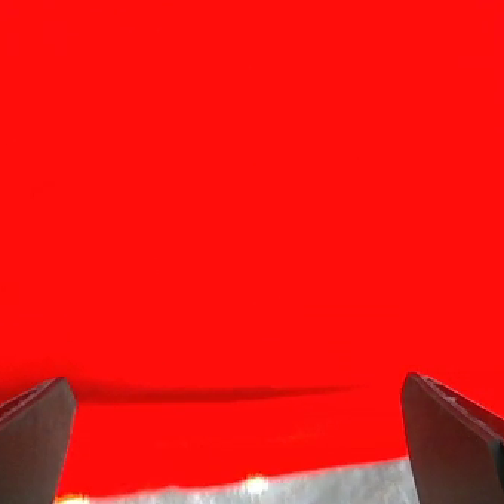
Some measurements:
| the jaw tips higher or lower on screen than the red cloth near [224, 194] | lower |
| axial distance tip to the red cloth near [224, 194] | 10.9 cm |
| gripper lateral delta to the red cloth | left by 0.5 cm |
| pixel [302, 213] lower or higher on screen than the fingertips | higher |
